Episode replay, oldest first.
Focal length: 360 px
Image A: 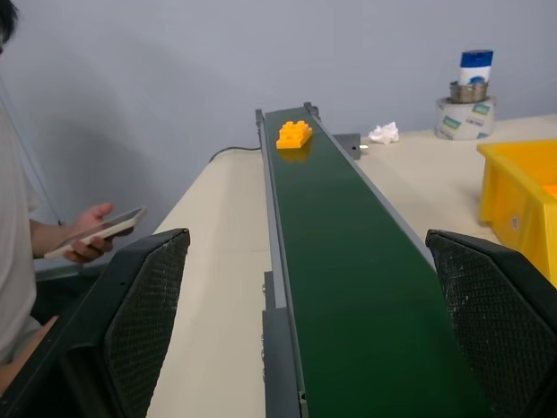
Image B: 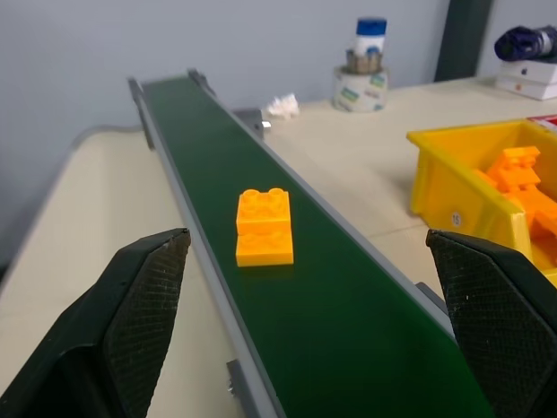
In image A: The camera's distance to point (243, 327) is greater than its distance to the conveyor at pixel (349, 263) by 71mm.
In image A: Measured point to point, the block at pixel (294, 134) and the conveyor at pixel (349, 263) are 279mm apart.
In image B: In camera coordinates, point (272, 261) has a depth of 183mm.
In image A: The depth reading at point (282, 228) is 244mm.
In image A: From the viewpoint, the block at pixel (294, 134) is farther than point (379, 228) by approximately 217mm.
